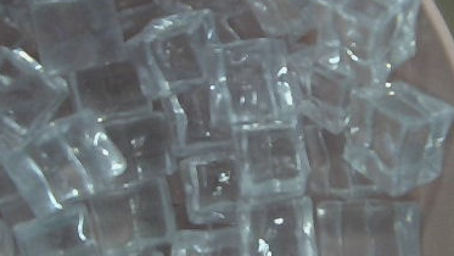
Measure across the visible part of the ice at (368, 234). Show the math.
Physical size ≈ 3.1 cm
Opposite edges: (318, 234), (419, 234)
Size in the image = 419 - 318 = 101 px
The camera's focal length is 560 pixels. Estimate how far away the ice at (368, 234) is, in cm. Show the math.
Distance = focal length · physical size / size in the image = 560 · 3.1 / 101 = 17.2 cm
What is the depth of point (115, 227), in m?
0.177
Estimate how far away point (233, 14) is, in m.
0.175
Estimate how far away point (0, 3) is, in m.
0.166
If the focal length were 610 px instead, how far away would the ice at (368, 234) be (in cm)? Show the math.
Distance = focal length · physical size / size in the image = 610 · 3.1 / 101 = 18.7 cm
